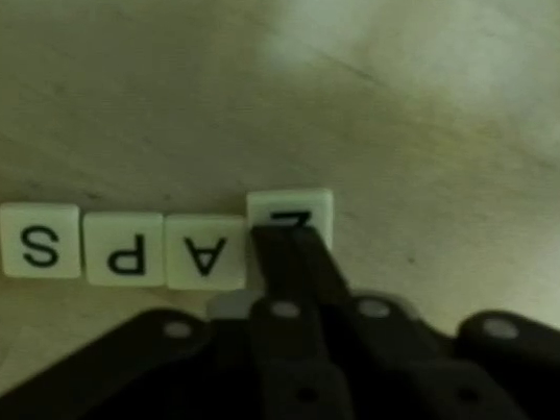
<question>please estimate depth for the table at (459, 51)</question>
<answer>around 0.162m</answer>
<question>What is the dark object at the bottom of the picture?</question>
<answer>a robot gripper</answer>
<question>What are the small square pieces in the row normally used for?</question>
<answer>spelling words in a game</answer>
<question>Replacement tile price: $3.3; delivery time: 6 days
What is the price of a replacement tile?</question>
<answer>$3.3</answer>
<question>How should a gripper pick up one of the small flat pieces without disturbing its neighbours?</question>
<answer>grip it gently and lift straight up</answer>
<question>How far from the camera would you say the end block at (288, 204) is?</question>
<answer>around 0.175m</answer>
